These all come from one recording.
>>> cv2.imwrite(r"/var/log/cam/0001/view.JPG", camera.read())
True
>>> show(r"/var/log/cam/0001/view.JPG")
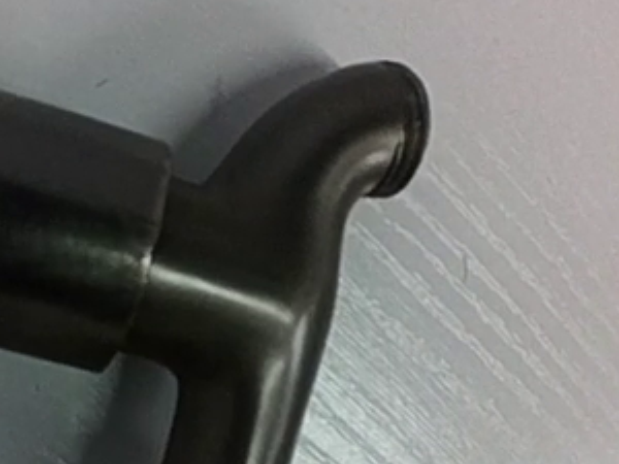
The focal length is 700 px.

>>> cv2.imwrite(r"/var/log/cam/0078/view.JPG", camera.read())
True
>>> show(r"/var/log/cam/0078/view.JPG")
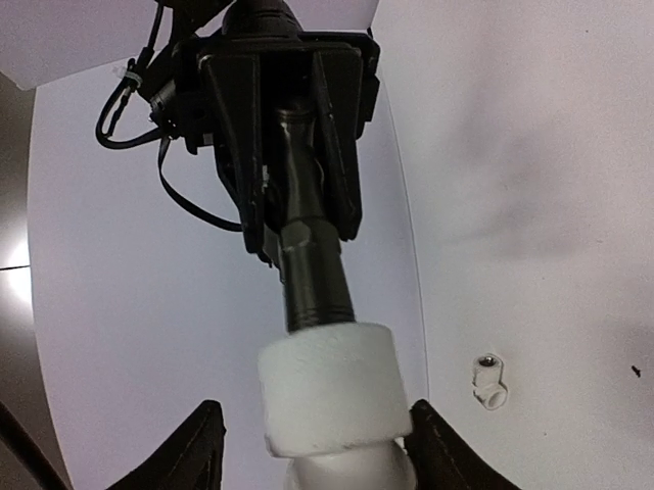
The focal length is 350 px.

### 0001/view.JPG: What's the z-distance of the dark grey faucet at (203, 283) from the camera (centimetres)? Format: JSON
{"result_cm": 7.5}

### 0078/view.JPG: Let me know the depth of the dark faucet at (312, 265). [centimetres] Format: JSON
{"result_cm": 9.6}

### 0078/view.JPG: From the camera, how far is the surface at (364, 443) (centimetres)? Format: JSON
{"result_cm": 6.7}

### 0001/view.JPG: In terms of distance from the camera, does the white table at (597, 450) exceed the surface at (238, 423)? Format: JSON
{"result": true}

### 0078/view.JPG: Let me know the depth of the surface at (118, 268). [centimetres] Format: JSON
{"result_cm": 67.2}

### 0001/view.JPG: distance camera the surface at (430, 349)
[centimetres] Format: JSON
{"result_cm": 11.5}

